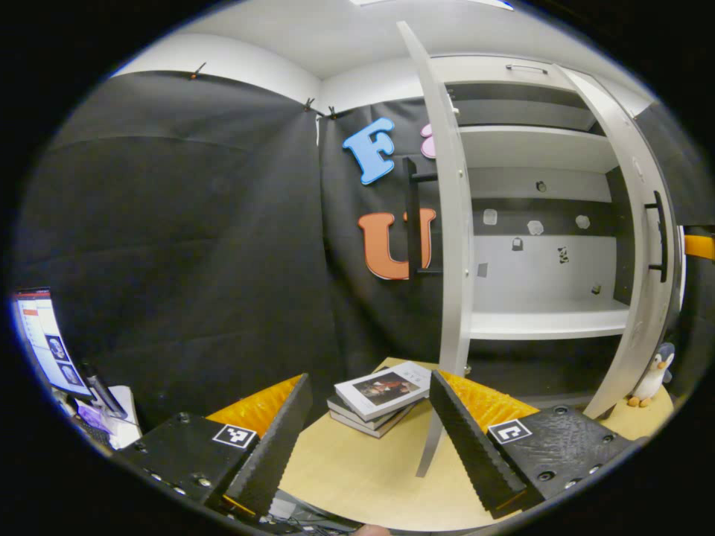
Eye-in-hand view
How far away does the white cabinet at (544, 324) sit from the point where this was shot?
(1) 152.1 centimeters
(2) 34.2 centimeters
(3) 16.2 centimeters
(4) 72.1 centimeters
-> (2) 34.2 centimeters
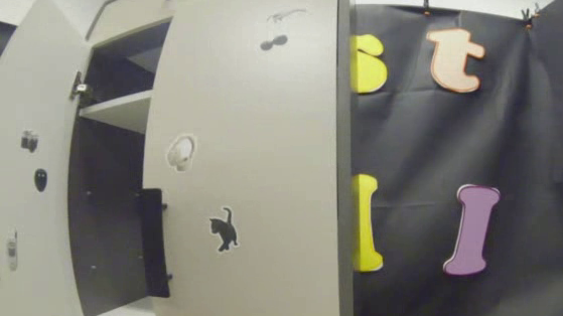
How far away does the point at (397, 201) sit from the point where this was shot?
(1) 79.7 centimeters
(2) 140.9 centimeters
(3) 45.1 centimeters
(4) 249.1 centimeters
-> (1) 79.7 centimeters
